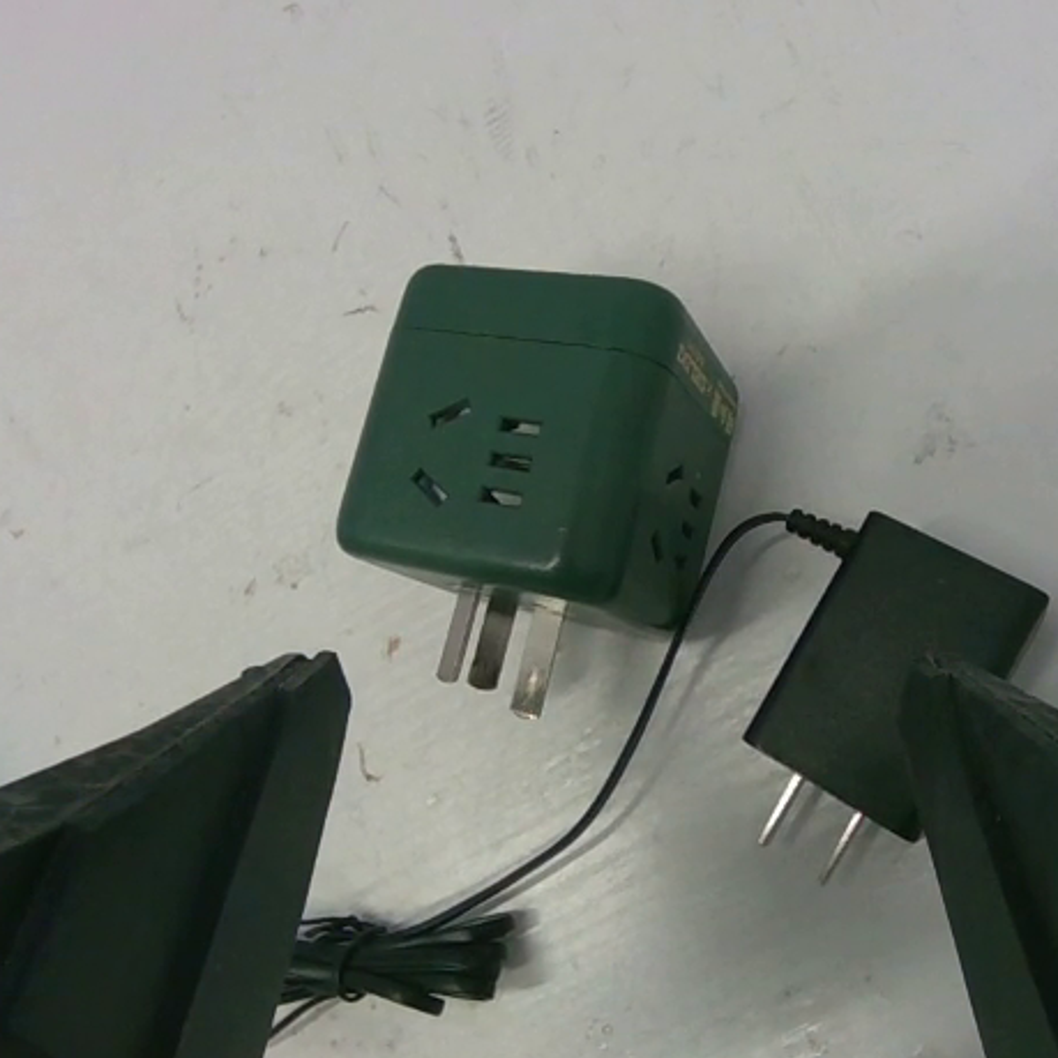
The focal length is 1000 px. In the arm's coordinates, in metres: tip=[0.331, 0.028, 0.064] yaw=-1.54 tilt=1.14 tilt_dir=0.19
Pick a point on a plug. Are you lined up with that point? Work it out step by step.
Plug: at (549, 425)
Where the gripper would land if lowered straight down: (725, 707)
Offset right in the image ≈ -0.015 m
Offset up in the image ≈ 0.043 m
Image right, in the arm's axes = (cos(yaw), sin(yaw)) = (cos(-1.54), sin(-1.54)) = (0.031, -1.000)
Image up, in the arm's axes = (-sin(yaw), cos(yaw)) = (1.000, 0.031)
Move = offset right × image right + offset up × image up = -0.015 × (0.031, -1.000) + 0.043 × (1.000, 0.031) = (0.043, 0.016) m
Target = tip + move = (0.331, 0.028) + (0.043, 0.016) = (0.374, 0.044) m
Distance to move = √(0.043² + 0.016²) = 0.046 m
Lined up (within 0.02 m)? 0.046 ≥ 0.02, so no
